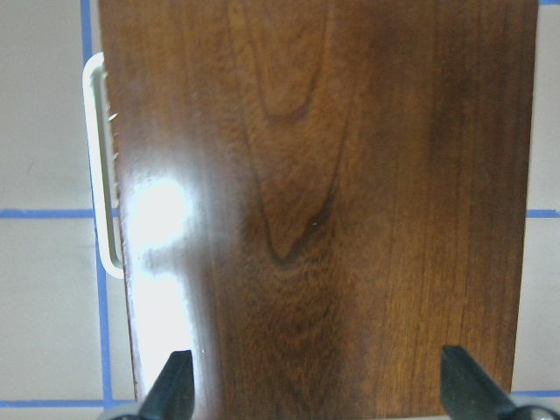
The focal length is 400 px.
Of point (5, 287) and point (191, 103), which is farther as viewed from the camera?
point (5, 287)

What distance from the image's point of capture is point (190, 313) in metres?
0.267

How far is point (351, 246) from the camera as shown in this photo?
269mm

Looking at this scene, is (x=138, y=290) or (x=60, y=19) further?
(x=60, y=19)

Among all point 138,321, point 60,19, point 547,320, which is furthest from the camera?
point 547,320

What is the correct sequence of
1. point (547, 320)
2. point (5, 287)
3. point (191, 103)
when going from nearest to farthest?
1. point (191, 103)
2. point (5, 287)
3. point (547, 320)

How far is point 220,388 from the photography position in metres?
0.280

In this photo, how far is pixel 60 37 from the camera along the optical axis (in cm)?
42.7

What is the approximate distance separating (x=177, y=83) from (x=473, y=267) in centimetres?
22.7

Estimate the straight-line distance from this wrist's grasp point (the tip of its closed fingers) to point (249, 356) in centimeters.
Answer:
12.9

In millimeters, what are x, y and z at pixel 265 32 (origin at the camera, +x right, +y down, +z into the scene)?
(-11, -105, 241)

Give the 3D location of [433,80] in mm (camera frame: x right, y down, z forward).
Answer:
(94, -81, 254)

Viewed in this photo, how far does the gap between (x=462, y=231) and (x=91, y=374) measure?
1.502 ft

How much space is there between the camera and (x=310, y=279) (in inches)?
10.66

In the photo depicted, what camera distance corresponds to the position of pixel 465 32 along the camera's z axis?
0.251 metres

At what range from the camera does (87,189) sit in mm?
454

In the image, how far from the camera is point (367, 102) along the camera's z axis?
254mm

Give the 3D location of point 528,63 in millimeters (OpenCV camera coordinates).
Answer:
(156, -93, 256)

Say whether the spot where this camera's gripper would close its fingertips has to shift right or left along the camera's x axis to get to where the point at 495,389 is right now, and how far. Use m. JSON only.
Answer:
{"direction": "right", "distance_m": 0.048}

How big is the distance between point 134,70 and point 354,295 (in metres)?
0.198

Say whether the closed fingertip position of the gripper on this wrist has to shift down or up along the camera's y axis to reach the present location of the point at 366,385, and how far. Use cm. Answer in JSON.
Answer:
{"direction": "down", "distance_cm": 6.7}

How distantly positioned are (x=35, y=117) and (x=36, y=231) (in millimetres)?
127

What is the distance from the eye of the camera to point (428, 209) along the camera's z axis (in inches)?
10.54

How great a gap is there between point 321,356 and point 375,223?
0.100 m

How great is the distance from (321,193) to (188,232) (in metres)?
0.088

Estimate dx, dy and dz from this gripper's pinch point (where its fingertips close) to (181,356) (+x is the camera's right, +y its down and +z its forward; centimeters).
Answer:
(-4.7, -0.8, -2.2)

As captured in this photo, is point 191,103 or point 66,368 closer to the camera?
point 191,103
